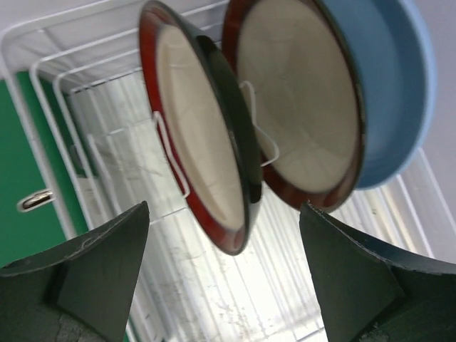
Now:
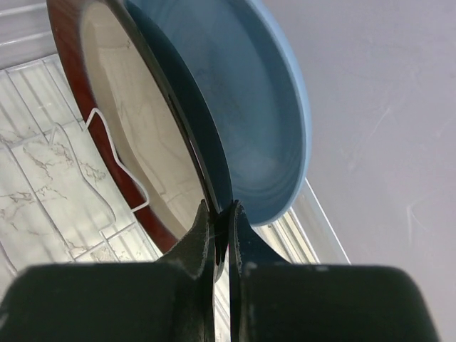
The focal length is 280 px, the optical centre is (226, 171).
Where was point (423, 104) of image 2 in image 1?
out of view
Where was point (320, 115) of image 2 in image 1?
[449, 103]
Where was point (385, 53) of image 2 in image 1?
out of view
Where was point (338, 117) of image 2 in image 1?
out of view
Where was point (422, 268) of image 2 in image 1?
out of view
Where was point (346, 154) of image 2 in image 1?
out of view
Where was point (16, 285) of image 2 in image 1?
on the gripper
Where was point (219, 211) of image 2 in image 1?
on the gripper
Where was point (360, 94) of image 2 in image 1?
out of view
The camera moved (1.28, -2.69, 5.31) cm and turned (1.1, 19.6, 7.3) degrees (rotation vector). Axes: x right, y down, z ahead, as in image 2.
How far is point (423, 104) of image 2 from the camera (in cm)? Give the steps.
Match in image 1: out of view, so can't triangulate
Depth: about 20.7 cm
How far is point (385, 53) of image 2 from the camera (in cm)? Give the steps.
Match in image 1: out of view, so can't triangulate
Depth: about 20.9 cm
